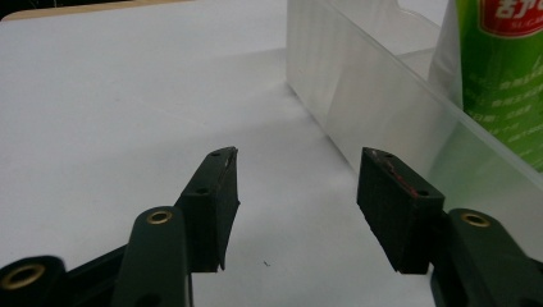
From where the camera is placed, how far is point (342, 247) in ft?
0.552

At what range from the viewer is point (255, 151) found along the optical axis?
8.33 inches

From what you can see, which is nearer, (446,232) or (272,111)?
(446,232)

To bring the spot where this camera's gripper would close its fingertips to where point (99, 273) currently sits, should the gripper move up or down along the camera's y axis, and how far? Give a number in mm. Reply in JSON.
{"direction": "down", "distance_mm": 21}

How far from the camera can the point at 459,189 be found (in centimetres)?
11.7

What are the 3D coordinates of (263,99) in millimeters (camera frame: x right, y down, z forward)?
(-8, -49, 250)

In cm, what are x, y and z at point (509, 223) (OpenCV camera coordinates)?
(8.5, 2.5, 9.9)

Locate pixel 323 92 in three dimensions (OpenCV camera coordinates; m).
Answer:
(0.038, -0.045, 0.204)

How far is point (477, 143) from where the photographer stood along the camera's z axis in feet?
0.338

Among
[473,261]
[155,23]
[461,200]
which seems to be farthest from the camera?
[155,23]

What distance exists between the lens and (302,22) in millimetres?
197

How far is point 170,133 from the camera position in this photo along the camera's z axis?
21.8cm

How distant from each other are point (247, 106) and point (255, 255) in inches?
5.07

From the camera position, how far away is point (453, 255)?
63 millimetres

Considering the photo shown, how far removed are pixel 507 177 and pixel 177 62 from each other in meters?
0.273

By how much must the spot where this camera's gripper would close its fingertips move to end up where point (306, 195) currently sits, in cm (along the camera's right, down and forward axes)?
(1.4, 2.1, 7.6)

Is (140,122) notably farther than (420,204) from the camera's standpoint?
Yes

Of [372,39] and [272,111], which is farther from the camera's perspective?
[272,111]

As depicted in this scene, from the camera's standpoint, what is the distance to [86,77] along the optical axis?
25.6cm

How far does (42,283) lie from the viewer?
0.174 feet

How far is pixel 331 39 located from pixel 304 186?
0.098 meters

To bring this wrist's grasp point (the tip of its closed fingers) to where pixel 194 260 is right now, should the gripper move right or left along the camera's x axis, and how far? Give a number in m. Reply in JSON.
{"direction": "left", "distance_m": 0.032}

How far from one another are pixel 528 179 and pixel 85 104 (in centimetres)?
28.6

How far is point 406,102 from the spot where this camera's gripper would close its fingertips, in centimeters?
6.5

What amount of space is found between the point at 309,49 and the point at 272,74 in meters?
0.076

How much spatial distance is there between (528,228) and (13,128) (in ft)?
1.024

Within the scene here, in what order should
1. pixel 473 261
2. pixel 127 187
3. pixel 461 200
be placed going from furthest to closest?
pixel 127 187, pixel 461 200, pixel 473 261
